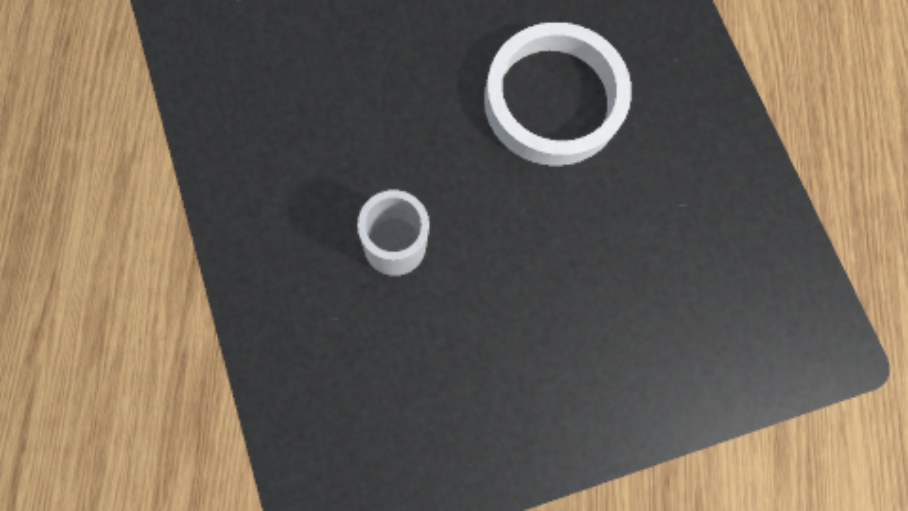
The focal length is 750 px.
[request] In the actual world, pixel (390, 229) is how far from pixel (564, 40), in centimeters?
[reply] 17.7
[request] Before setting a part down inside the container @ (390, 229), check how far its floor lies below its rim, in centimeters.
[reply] 5.5
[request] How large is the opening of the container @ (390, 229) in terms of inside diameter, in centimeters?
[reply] 3.3
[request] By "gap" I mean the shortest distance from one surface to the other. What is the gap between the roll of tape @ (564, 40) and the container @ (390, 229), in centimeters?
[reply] 8.2
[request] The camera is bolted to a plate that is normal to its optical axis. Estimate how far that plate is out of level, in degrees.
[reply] 11
